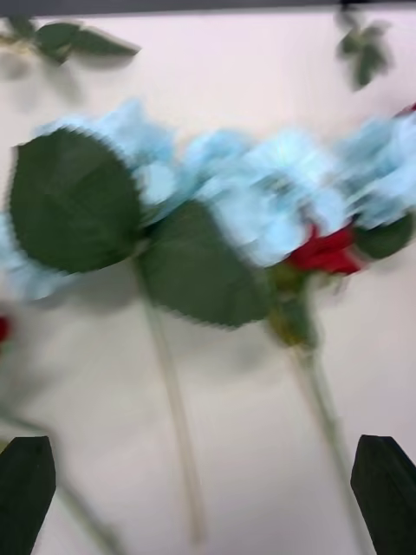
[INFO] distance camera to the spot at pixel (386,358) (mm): 348
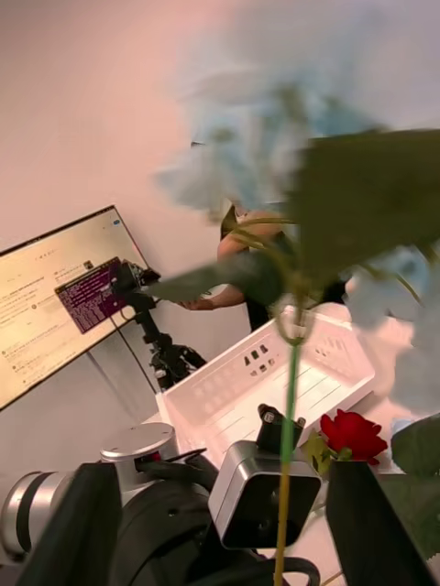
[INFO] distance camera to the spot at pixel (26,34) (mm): 1961
